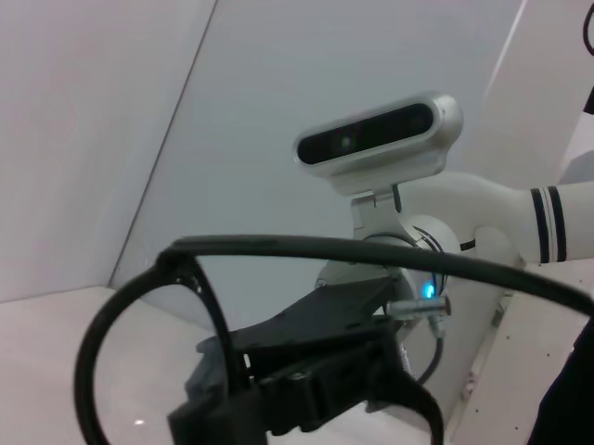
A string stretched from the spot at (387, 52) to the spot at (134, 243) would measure 0.432 m.
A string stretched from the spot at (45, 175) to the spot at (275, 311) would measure 0.335 m.
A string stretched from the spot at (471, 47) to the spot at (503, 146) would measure 1.004 m.
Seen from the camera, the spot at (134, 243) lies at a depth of 0.800 m.
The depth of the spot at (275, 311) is 0.760 m.
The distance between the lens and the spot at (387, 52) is 0.736 m.
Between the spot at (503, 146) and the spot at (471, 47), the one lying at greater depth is the spot at (503, 146).
